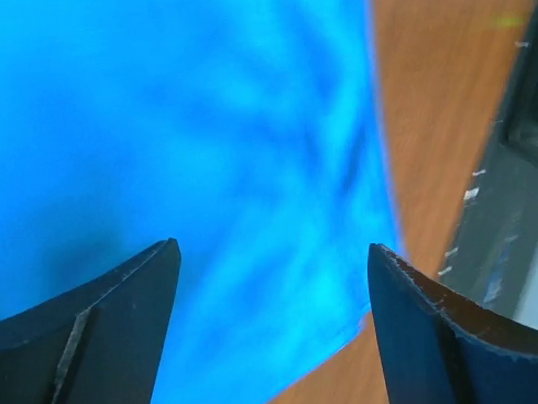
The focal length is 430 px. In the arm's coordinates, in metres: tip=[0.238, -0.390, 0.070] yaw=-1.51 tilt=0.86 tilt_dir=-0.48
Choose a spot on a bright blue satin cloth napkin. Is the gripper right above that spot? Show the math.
Bright blue satin cloth napkin: at (154, 77)
Spot straight below the gripper: (214, 220)
Gap right in the picture ~ -0.024 m
Gap up in the picture ~ 0.062 m
Picture right, in the arm's axes = (cos(yaw), sin(yaw)) = (cos(-1.51), sin(-1.51)) = (0.061, -0.998)
Picture up, in the arm's axes = (-sin(yaw), cos(yaw)) = (0.998, 0.061)
Move = gap right * picture right + gap up * picture up = -0.024 * (0.061, -0.998) + 0.062 * (0.998, 0.061) = (0.060, 0.028) m
Goal = tip + move = (0.238, -0.390) + (0.060, 0.028) = (0.298, -0.362) m
Distance to move = sqrt(0.060**2 + 0.028**2) = 0.066 m
Lined up (within 0.02 m)? 0.066 >= 0.02, so no
